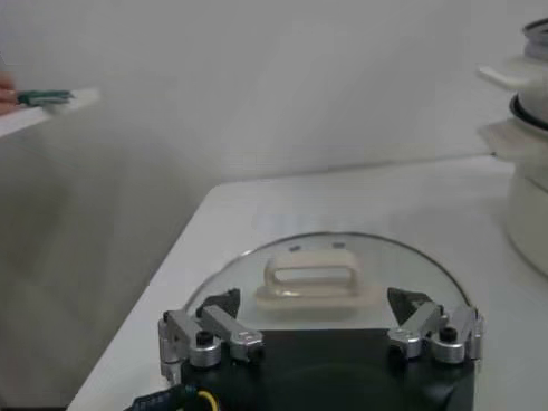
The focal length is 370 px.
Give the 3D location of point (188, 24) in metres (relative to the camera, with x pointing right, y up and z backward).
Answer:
(-0.133, 0.281, -0.578)

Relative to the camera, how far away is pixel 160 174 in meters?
0.710

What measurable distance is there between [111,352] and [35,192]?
540 millimetres

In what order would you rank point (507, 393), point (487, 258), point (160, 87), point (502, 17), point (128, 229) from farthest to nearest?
point (128, 229) → point (160, 87) → point (502, 17) → point (487, 258) → point (507, 393)

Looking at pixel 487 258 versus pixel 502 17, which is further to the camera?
pixel 502 17

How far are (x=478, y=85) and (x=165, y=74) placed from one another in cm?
50.6

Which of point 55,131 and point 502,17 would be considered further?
point 55,131

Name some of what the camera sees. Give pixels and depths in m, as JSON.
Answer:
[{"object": "cover handle", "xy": [311, 275], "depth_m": 0.339}]

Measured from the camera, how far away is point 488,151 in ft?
1.978

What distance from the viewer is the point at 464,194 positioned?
19.78 inches

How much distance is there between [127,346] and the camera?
366 millimetres

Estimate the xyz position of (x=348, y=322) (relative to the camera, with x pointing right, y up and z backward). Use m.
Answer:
(0.070, -0.108, -0.335)

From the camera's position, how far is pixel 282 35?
567mm

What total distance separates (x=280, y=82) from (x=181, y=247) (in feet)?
1.005

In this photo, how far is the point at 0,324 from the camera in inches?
38.10

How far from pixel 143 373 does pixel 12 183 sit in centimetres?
61.8

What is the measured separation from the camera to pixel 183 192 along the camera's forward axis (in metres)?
0.722

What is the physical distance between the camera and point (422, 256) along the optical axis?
0.397m
